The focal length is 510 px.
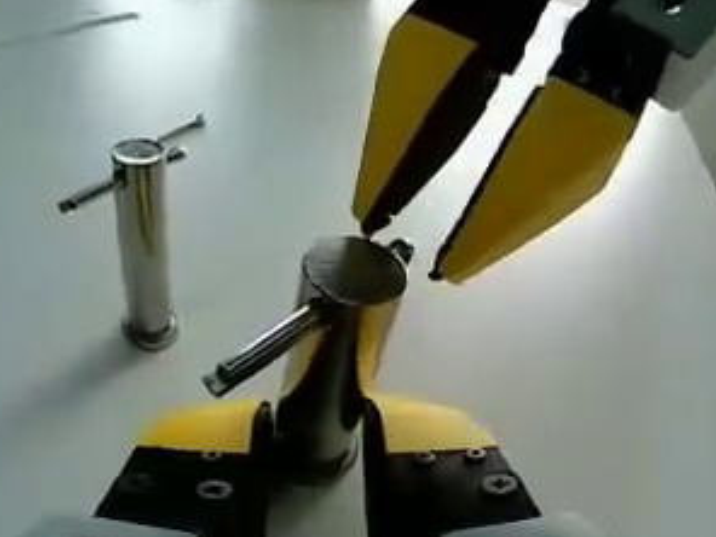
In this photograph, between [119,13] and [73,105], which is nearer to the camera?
[73,105]

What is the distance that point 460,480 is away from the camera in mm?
82

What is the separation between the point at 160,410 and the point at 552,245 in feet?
0.623

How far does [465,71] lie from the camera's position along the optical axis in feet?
0.337

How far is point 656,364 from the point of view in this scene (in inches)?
7.19

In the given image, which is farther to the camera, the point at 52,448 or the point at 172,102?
the point at 172,102

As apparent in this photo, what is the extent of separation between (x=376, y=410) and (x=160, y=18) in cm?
48.0

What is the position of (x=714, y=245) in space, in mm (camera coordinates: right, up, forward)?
(233, 3, 276)

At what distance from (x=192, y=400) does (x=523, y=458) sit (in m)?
0.097

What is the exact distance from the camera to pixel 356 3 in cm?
66.8

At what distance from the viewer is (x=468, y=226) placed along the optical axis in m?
0.097

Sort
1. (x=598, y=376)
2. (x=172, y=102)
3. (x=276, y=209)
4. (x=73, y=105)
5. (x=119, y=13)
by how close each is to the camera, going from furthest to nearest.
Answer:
(x=119, y=13), (x=172, y=102), (x=73, y=105), (x=276, y=209), (x=598, y=376)

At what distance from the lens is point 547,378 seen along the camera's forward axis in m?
0.169

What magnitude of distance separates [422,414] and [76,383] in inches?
3.75

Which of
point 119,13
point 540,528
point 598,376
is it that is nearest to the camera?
point 540,528

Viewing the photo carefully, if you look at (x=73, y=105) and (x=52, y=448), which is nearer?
(x=52, y=448)

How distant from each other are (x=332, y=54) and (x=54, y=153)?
28.4 cm

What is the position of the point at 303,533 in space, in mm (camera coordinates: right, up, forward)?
(-11, -65, 113)

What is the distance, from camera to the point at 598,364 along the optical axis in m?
0.179

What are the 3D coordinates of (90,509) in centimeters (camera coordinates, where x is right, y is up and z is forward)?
(-6.1, -6.1, 10.2)

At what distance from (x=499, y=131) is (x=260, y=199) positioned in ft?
0.665

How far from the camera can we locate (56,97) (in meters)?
0.262

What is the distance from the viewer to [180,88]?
0.304 m
